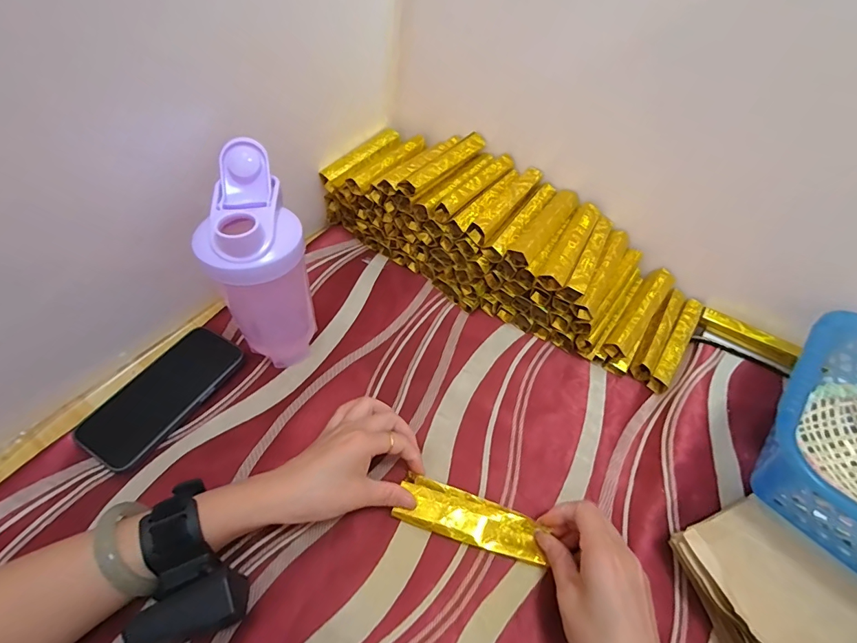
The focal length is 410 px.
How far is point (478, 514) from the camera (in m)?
0.34
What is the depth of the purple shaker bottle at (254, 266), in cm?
39.1
